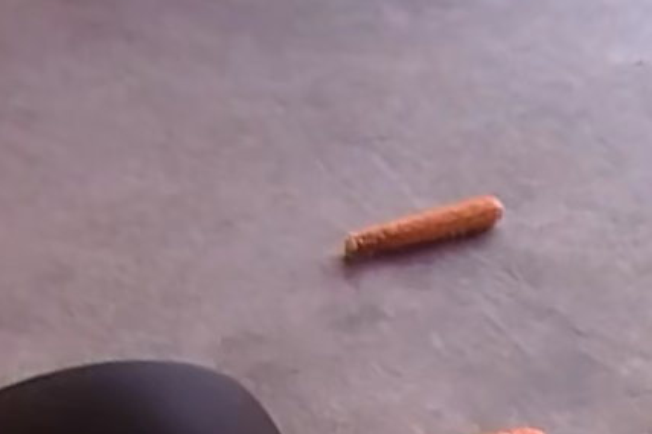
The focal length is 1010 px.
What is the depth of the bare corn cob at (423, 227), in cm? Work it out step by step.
Edges: (343, 249), (504, 208)
Actual span ≈ 17.9 cm
Span in pixels = sqrt((504 - 343)^2 + (249 - 208)^2) = 166 px
Depth = focal length * actual span / span in pixels = 1010 * 17.9 / 166 = 108.9 cm
